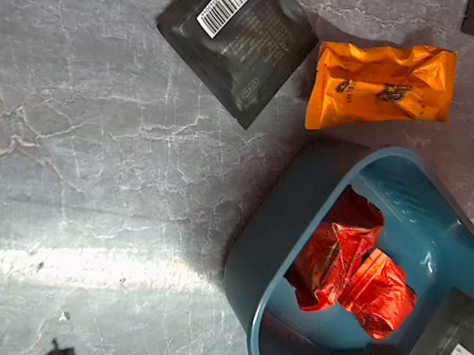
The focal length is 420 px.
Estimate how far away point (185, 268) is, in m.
0.289
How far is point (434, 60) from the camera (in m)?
0.313
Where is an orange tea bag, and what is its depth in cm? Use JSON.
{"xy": [376, 84], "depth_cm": 28.7}
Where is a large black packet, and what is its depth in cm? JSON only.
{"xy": [236, 28], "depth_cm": 26.3}
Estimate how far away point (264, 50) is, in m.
0.273
